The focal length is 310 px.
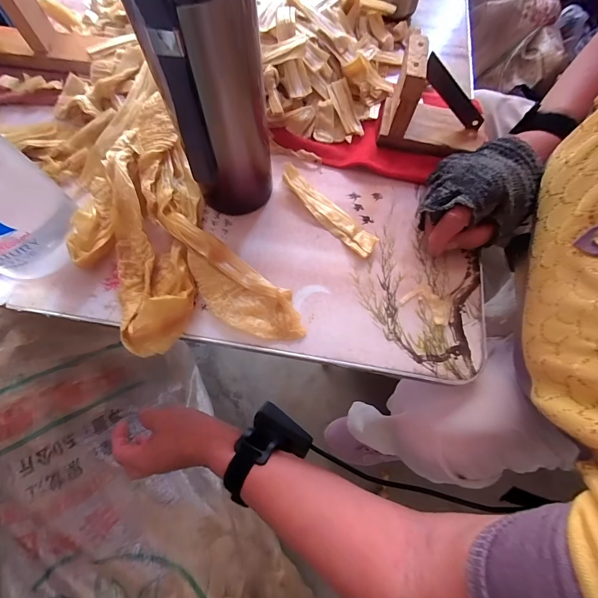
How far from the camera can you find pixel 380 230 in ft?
1.029

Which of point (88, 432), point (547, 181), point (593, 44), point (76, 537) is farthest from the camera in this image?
point (88, 432)

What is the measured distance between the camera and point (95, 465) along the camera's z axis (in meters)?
0.453

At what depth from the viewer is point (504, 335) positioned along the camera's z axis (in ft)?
1.290

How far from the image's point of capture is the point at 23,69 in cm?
38.7

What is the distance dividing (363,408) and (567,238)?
34.5cm

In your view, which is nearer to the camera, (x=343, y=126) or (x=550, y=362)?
(x=550, y=362)

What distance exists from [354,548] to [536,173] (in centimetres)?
34.5

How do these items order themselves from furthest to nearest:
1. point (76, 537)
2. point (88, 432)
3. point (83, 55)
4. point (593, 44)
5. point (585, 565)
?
1. point (88, 432)
2. point (76, 537)
3. point (83, 55)
4. point (593, 44)
5. point (585, 565)

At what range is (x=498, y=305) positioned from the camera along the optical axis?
42.2 cm

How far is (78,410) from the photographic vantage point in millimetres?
479

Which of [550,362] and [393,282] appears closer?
[550,362]

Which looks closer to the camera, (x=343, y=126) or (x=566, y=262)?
(x=566, y=262)

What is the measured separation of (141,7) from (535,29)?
1044mm

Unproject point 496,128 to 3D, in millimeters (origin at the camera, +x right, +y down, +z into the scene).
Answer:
(295, -254, 461)

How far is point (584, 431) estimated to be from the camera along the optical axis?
0.175 meters

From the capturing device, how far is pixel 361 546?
231 millimetres

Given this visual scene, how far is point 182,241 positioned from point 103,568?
0.444m

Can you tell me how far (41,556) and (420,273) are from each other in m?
0.605

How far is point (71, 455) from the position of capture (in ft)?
1.457

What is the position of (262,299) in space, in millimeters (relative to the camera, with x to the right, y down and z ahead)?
(-33, 0, 277)

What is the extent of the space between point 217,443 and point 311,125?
345 mm

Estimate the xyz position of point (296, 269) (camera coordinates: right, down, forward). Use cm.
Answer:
(-0.2, -2.8, 29.6)
